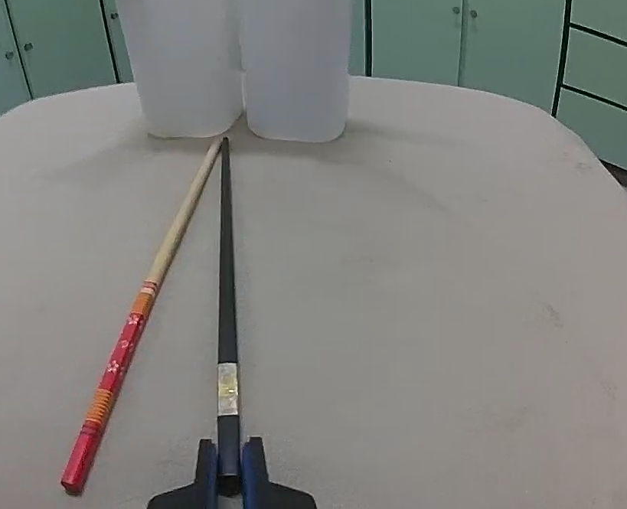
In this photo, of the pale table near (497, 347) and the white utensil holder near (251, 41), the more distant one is the white utensil holder.
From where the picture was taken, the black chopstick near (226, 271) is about 18.1 cm away.
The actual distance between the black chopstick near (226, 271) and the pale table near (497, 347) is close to 10.5 cm.
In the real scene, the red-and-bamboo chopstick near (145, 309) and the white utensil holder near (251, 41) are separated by 18.1 cm, point to point.
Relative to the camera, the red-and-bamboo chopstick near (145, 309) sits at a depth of 16.3 cm.
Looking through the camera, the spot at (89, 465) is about 11.2 cm away.
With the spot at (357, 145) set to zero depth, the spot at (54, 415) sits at -16.6 cm.
